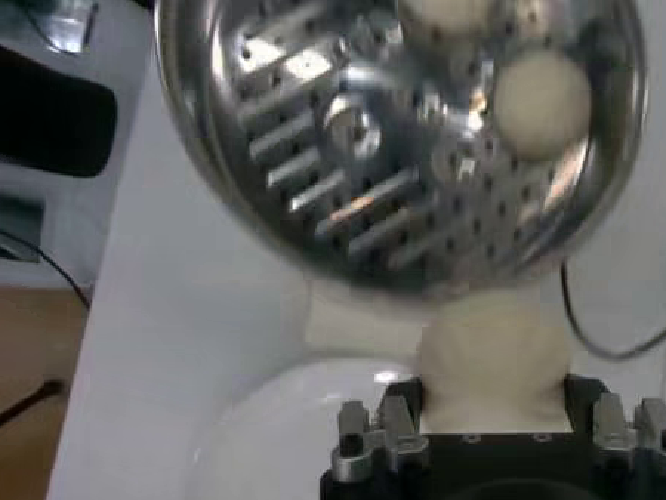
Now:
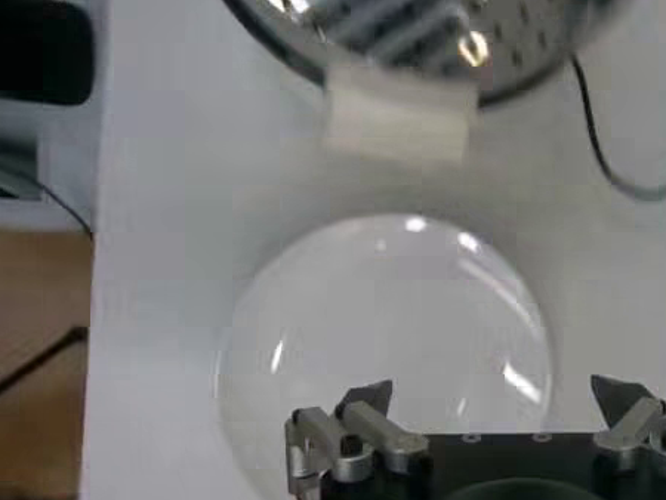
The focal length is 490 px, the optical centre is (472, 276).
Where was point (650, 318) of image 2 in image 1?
hidden
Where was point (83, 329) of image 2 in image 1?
[61, 382]
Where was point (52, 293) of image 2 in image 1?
[35, 345]
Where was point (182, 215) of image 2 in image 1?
[169, 343]
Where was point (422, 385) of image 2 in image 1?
out of view
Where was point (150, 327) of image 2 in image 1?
[120, 449]
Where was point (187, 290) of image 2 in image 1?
[162, 415]
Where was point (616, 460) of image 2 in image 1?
on the gripper
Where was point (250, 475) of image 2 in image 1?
out of view
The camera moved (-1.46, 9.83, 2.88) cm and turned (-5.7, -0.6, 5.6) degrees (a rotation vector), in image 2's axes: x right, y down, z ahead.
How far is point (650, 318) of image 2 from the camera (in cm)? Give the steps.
In image 1: hidden, so can't triangulate
Estimated depth ~ 53.8 cm
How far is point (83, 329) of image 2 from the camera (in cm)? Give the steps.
In image 1: (61, 382)
Lens distortion: too large to triangulate
Estimated depth ~ 105.4 cm
